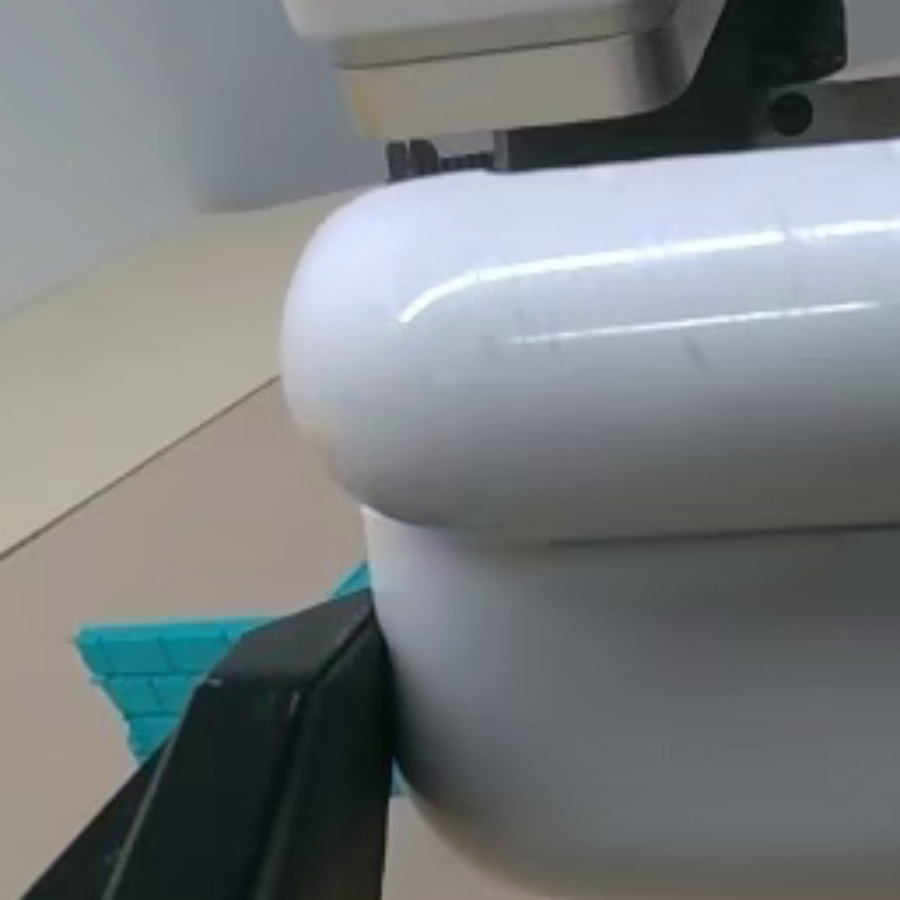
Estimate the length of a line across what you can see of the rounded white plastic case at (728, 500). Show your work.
Actual size ≈ 4.5 cm
Endpoints: (728, 155), (728, 894)
Apparent size = 894 − 155 = 739 px
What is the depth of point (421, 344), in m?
0.072
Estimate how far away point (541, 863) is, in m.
0.089
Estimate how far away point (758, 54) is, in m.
0.168
